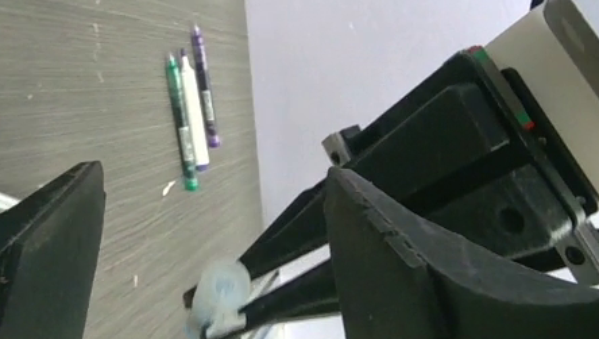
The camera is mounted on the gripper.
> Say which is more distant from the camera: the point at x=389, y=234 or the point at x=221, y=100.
the point at x=221, y=100
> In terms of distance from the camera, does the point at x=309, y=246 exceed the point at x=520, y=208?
yes
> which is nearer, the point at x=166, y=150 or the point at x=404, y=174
the point at x=404, y=174
